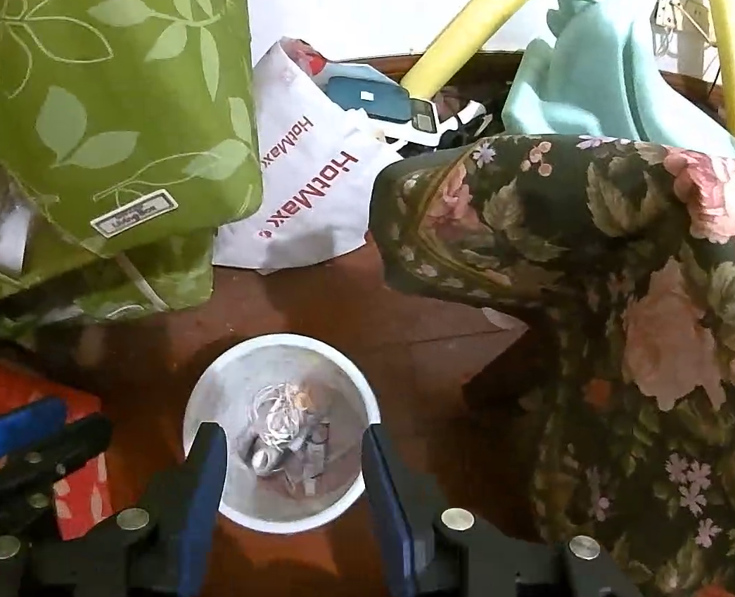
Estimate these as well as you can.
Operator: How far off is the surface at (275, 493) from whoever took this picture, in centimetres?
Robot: Looks like 49.0 centimetres.
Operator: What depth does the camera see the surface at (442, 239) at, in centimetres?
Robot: Maybe 24.9 centimetres.
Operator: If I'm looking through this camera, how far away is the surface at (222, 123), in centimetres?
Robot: Close to 23.5 centimetres.
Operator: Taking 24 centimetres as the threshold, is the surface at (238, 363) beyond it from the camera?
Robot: yes
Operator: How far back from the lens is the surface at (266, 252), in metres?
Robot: About 0.604 metres from the camera.
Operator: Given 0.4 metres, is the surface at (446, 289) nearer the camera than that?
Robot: yes
